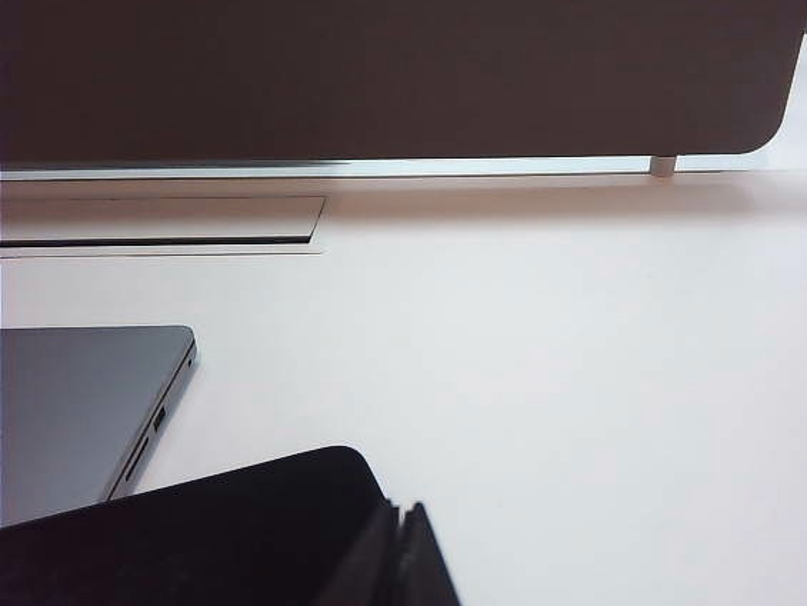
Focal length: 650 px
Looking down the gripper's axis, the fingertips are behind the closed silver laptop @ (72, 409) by seventeen centimetres.
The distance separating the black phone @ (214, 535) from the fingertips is nineteen centimetres.
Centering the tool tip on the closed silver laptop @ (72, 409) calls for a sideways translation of eighteen centimetres to the left.
